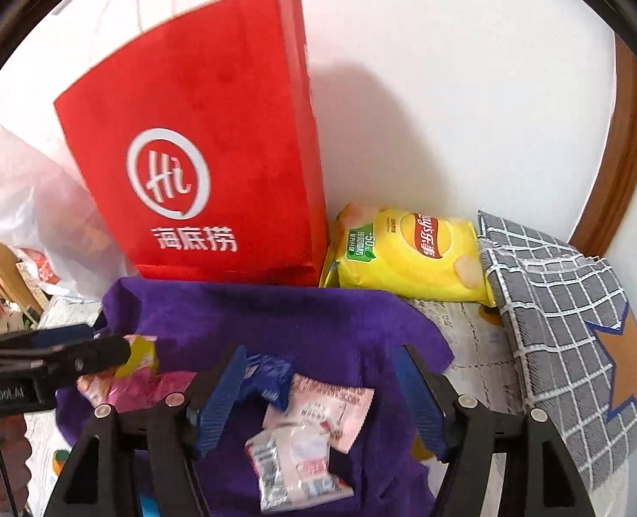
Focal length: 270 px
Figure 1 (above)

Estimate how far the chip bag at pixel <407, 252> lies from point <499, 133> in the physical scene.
Roughly 20.0 centimeters in a straight line.
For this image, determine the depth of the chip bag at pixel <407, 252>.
It's 25.3 centimeters away.
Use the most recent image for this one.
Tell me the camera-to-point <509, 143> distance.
The depth is 24.8 centimeters.
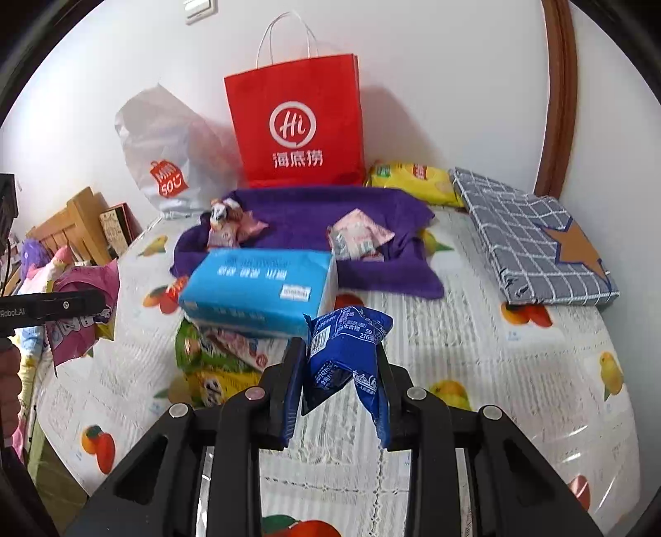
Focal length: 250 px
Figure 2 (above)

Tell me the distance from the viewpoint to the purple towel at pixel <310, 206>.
It's about 44.8 centimeters away.
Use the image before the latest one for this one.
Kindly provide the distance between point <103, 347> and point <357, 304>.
Roughly 19.7 centimeters in a straight line.
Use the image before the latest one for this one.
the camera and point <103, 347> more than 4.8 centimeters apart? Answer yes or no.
Yes.
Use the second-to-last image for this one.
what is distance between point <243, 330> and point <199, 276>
Around 7.3 centimeters.
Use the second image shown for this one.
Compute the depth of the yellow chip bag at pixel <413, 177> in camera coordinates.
43.3 centimeters or so.
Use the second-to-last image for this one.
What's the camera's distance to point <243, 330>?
It's about 24.7 centimeters away.
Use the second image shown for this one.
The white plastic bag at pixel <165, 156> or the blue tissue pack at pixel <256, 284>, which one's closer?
The blue tissue pack is closer.
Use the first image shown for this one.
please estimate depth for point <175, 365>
Estimated at 22.1 centimeters.
